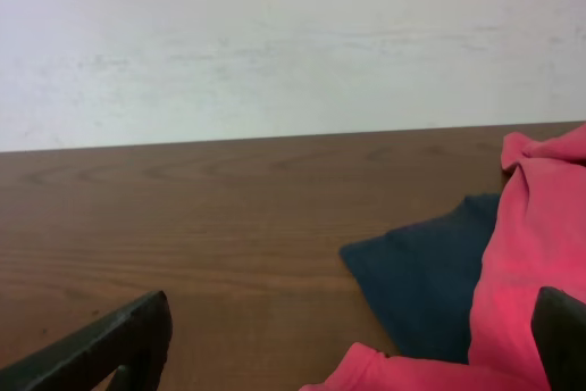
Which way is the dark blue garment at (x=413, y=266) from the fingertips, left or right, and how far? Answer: That's 58 millimeters to the right.
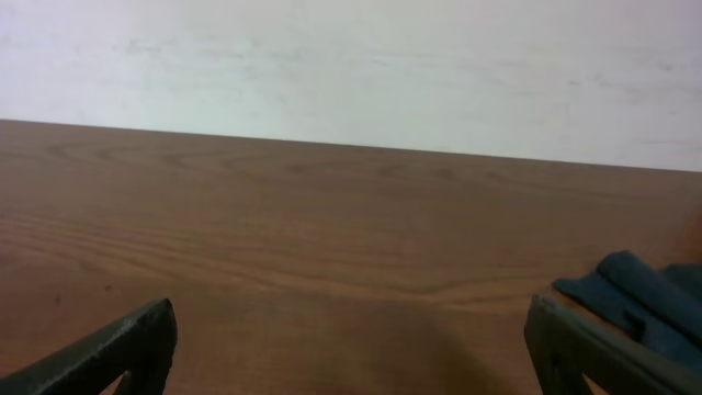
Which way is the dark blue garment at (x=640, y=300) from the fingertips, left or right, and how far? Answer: That's 252 millimeters to the right.
